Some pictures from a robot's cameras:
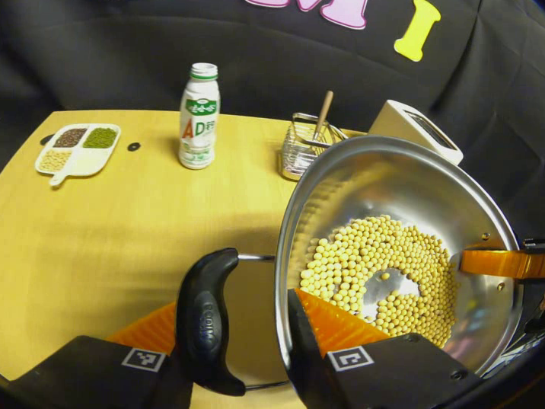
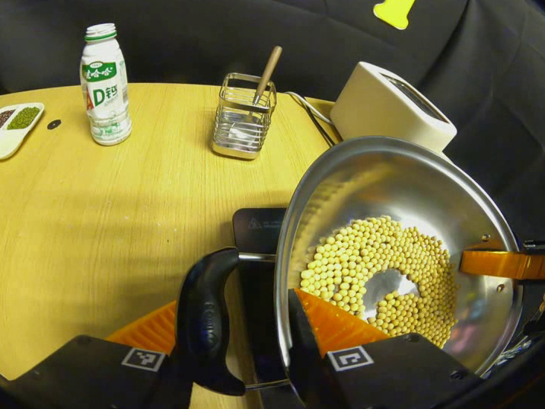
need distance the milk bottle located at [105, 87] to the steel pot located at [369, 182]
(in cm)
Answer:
33.2 centimeters
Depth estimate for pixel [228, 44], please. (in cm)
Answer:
44.3 centimeters
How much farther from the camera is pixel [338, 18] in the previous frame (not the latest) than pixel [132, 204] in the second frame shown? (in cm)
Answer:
20.5 centimeters
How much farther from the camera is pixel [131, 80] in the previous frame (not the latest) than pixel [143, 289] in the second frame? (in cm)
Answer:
24.5 centimeters
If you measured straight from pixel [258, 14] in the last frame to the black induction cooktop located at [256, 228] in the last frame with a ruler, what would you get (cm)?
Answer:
54.0 centimeters
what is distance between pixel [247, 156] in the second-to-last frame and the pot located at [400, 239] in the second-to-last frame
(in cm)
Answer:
34.2 centimeters
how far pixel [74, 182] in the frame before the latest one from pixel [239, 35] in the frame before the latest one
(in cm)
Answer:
52.4 centimeters
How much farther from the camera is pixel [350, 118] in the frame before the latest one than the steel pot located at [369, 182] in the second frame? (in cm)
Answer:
54.8 centimeters
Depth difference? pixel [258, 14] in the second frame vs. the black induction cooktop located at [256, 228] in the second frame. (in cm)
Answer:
16.5 centimeters
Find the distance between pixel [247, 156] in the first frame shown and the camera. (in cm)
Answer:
47.8 centimeters
